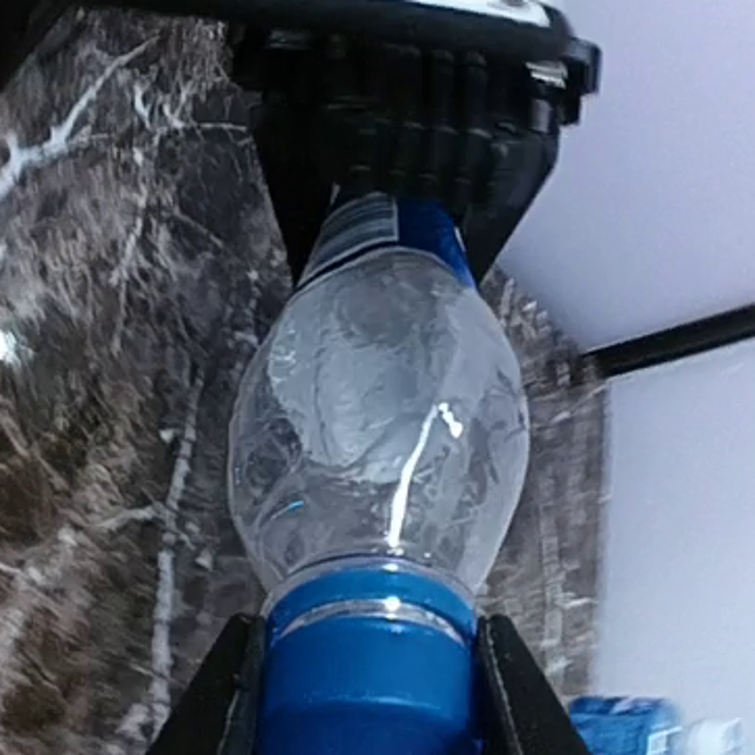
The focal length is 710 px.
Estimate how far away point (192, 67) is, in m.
0.46
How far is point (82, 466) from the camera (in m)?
0.33
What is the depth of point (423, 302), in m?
0.13
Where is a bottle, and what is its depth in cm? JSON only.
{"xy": [379, 429], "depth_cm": 11.0}
